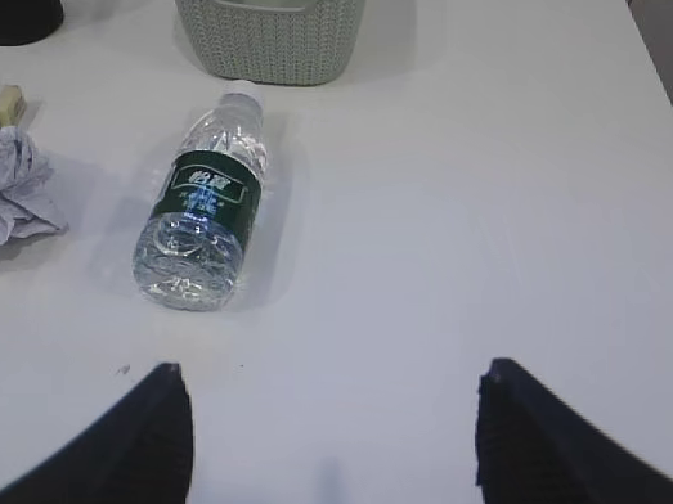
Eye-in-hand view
Using the usual image convention with the origin at the top-left corner, which has a smaller row index: the bottle located at (191,246) or the yellow eraser?
a. the bottle
b. the yellow eraser
=> b.
Scanning the image right to left, which of the yellow eraser or the bottle located at (191,246) would the arm reach last?
a. the bottle
b. the yellow eraser
=> b.
Which way would a fan aimed from the yellow eraser at the bottle located at (191,246) push the air, right or left as seen by the camera?
a. right
b. left
=> a.
